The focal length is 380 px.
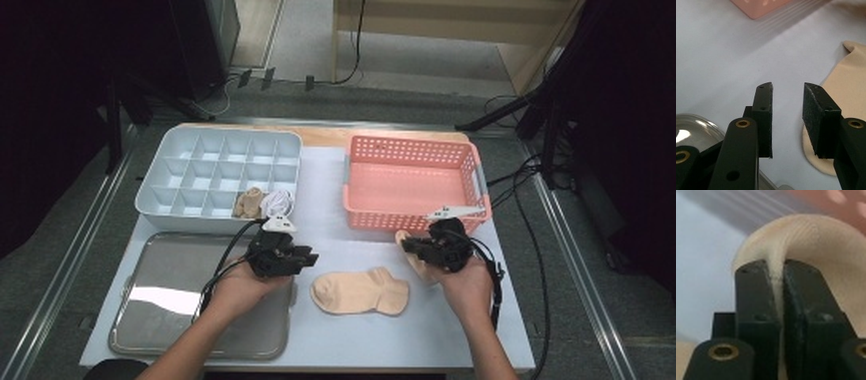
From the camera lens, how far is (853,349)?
74 mm

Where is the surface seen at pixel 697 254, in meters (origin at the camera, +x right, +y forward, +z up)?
(-0.036, 0.182, 0.015)

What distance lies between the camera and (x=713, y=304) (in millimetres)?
171

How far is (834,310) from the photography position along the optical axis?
8.1cm

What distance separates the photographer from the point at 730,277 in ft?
0.574

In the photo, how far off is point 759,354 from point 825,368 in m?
0.014

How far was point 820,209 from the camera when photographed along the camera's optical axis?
17.8cm

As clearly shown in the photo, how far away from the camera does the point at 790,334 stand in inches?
3.41

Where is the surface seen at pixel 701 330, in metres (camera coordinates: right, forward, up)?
(-0.031, 0.167, -0.020)

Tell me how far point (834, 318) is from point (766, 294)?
17 mm

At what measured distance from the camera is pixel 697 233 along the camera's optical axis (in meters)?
0.186

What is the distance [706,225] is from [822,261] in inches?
3.41

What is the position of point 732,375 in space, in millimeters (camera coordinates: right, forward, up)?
(-7, 65, -16)

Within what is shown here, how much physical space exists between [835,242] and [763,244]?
2.3 cm

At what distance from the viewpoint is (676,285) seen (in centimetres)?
17.7

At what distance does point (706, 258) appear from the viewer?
0.180 metres
